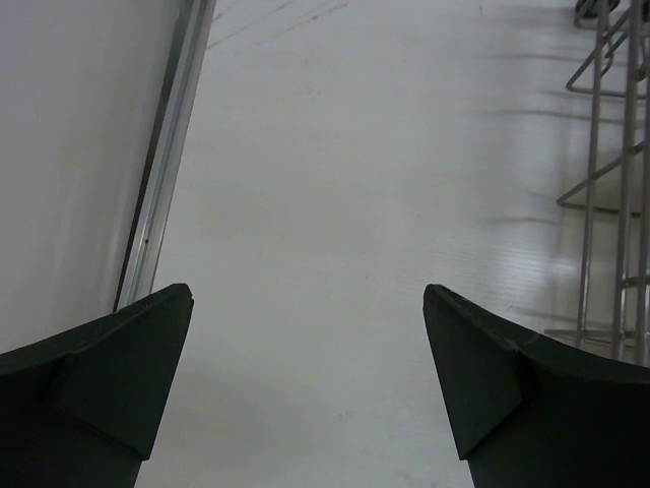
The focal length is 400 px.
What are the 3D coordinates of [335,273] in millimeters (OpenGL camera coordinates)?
(8, -23, -371)

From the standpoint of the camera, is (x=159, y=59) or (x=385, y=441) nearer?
(x=385, y=441)

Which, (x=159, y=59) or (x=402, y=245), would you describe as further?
(x=159, y=59)

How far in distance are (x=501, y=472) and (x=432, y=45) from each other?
0.420 m

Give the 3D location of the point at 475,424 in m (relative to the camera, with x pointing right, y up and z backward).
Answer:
(0.038, -0.045, -0.101)

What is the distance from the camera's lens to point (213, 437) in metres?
0.352

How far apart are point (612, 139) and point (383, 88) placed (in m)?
0.223

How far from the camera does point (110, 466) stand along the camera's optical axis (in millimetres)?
92

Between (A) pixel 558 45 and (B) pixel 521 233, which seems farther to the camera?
(A) pixel 558 45

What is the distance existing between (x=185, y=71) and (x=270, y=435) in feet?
1.352

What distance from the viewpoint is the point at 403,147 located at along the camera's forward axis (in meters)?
0.389

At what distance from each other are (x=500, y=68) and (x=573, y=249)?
0.193 meters

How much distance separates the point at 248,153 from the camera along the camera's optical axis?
40.5cm

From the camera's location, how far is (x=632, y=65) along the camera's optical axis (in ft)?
0.787

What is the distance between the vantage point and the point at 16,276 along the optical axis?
33.5 centimetres

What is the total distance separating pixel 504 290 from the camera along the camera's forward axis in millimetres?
354

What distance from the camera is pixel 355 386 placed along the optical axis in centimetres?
34.9

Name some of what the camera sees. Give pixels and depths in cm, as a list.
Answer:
- bare table [335,202]: 38.5 cm
